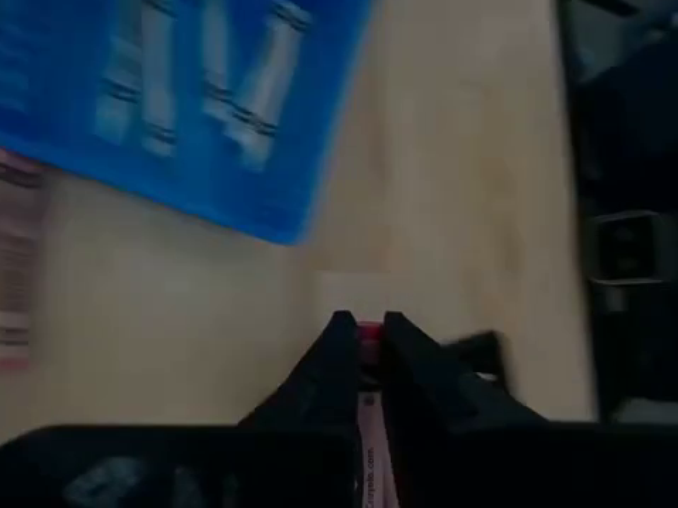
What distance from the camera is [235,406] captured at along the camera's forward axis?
20.5 centimetres

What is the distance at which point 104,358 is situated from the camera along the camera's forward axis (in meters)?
0.184

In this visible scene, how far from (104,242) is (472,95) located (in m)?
0.229

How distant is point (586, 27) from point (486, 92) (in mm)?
123

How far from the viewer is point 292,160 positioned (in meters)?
0.197

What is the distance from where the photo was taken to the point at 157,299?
19.6 cm

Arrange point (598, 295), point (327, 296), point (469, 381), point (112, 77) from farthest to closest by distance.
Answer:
point (598, 295) > point (327, 296) > point (112, 77) > point (469, 381)

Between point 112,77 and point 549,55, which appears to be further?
point 549,55

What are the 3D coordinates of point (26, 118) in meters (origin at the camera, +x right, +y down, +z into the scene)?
(-0.108, -0.047, 0.153)

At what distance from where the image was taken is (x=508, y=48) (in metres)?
0.311

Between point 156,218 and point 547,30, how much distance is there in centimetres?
30.0

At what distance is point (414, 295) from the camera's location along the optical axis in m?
0.254

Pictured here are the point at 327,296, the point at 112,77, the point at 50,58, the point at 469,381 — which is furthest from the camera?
the point at 327,296

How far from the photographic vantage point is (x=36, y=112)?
0.162 metres

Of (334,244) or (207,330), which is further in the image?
(334,244)

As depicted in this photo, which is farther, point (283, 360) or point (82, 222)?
point (283, 360)

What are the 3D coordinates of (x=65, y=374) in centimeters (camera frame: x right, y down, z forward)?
(-10.9, 4.8, 17.7)

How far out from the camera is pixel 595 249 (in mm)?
307

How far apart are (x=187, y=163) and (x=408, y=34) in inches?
6.20

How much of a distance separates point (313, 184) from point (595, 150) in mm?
258

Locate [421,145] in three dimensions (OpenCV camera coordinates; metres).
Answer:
(0.047, -0.063, 0.268)

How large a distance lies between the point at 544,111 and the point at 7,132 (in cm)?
30.9

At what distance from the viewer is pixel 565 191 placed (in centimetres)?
31.7
